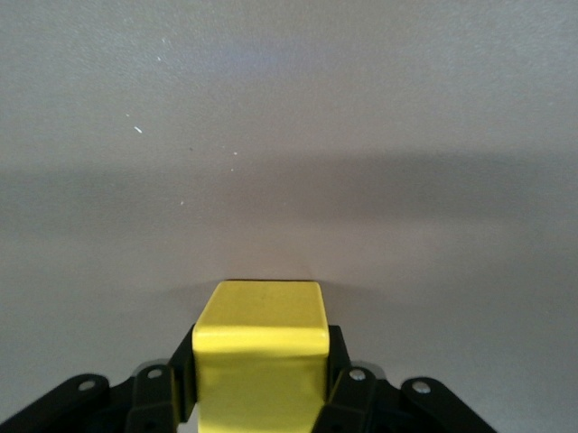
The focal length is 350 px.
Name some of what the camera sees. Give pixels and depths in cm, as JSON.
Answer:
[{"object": "block", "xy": [260, 356], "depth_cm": 13.2}]

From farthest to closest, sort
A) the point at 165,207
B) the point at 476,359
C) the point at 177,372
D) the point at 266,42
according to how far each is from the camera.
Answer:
the point at 476,359 → the point at 165,207 → the point at 266,42 → the point at 177,372

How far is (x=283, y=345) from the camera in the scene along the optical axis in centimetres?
13.1

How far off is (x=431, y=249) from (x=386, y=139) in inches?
2.28

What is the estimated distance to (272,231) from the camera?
6.55 inches

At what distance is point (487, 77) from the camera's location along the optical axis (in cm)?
14.5

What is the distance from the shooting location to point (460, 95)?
0.147m

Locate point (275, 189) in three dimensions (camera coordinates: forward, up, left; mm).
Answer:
(161, 13, 7)

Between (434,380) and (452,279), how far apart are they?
0.248ft

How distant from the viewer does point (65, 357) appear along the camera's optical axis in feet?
0.622

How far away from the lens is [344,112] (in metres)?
0.150

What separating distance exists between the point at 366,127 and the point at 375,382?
101mm

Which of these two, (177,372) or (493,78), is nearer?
(177,372)

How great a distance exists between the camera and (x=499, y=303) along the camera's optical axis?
0.176 m

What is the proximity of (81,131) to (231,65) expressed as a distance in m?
0.073

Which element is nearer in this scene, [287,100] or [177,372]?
[177,372]

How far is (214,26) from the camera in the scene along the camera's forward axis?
5.56 inches

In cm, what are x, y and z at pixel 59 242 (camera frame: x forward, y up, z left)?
(17.0, -1.2, 11.4)
